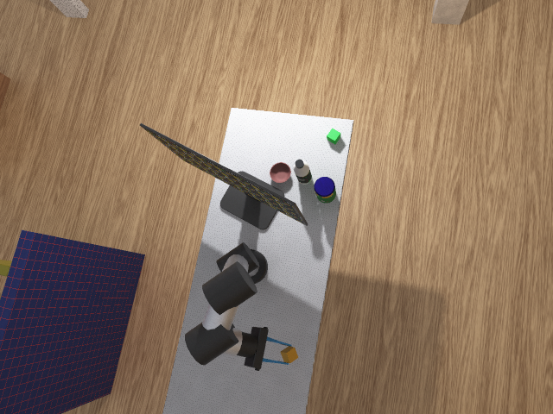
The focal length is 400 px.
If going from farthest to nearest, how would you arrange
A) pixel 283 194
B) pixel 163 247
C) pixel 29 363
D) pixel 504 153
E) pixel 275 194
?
1. pixel 163 247
2. pixel 504 153
3. pixel 29 363
4. pixel 283 194
5. pixel 275 194

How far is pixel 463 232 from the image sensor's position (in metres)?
2.25

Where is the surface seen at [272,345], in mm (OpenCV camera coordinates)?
(-14, 496, 1441)

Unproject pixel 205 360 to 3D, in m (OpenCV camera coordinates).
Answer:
(-0.182, 0.395, 1.031)

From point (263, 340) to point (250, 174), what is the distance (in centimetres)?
68.7

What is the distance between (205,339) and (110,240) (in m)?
1.84

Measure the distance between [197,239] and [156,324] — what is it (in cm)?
56.9

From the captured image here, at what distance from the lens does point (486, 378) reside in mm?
2075

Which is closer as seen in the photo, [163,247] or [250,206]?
[250,206]

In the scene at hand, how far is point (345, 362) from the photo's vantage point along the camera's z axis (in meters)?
2.21

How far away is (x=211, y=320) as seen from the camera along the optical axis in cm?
102.2

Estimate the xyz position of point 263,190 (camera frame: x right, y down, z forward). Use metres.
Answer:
(-0.034, -0.045, 1.081)

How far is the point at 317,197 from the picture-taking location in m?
1.50

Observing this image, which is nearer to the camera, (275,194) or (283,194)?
(275,194)

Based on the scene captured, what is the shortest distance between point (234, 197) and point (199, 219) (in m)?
1.03

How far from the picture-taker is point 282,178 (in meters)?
1.56

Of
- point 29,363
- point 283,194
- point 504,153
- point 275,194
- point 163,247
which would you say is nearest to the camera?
point 275,194

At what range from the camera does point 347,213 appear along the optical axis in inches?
93.89

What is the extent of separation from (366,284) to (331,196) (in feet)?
3.34

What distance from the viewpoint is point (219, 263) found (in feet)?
4.28

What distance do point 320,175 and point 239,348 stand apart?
740mm

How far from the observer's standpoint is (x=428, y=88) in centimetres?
246.0
